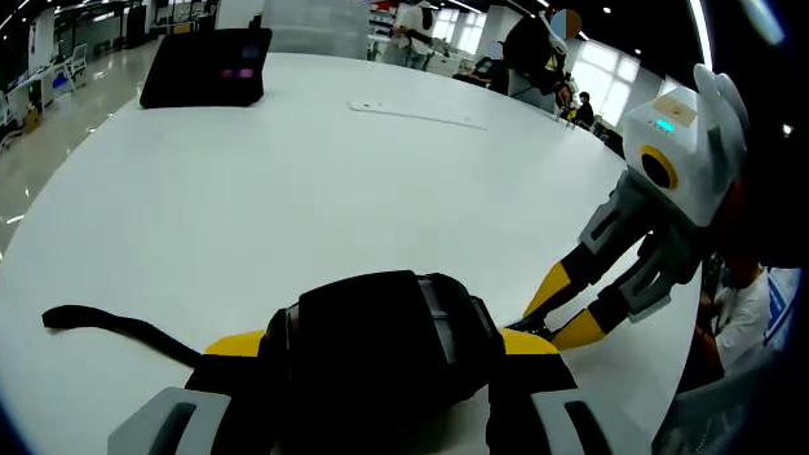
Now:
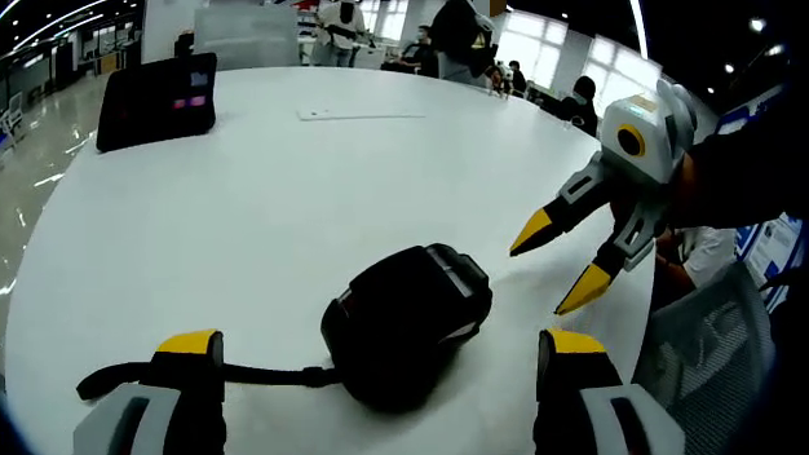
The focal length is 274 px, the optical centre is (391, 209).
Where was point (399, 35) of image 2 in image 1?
[475, 49]
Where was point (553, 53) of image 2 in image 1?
[624, 90]
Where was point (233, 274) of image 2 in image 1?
[222, 246]
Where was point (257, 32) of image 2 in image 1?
[327, 21]
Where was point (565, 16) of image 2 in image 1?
[638, 52]
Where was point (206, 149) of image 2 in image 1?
[246, 121]
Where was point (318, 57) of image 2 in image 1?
[391, 57]
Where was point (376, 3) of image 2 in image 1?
[455, 13]
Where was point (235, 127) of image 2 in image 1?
[282, 105]
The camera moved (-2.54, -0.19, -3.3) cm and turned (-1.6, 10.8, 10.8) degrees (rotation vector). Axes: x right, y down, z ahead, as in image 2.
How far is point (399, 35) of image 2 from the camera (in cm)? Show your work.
Same point in image 1: (475, 49)
Lens distortion: too large to triangulate
Depth ≈ 582.3 cm
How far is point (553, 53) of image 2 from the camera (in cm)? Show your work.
Same point in image 1: (624, 90)
Lens distortion: too large to triangulate
Depth ≈ 437.6 cm
